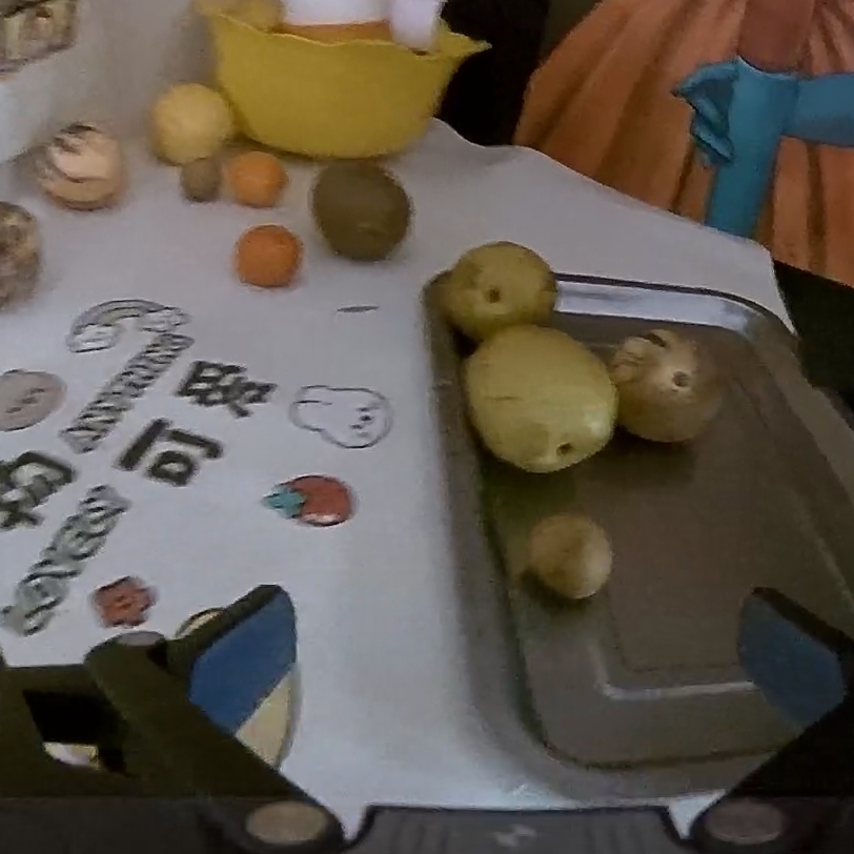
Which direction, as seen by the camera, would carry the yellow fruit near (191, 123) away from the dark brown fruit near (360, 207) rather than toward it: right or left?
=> Left
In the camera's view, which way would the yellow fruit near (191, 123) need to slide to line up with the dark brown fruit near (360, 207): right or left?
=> Right
